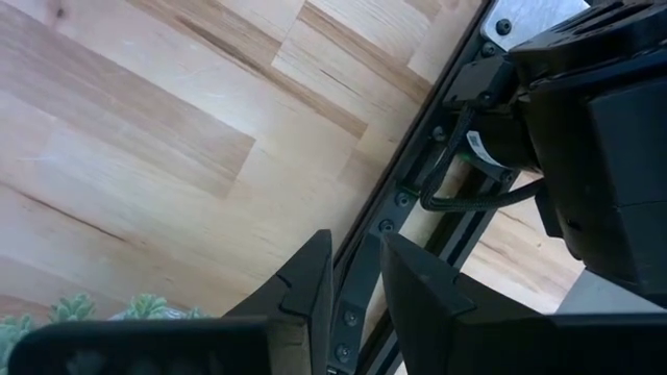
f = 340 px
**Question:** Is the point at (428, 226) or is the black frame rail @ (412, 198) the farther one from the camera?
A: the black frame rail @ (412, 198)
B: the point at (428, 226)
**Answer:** B

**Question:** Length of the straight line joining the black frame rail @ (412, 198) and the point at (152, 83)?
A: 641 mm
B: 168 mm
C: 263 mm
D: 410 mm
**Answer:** B

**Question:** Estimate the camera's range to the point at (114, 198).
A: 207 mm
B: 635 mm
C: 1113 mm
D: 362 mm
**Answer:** A

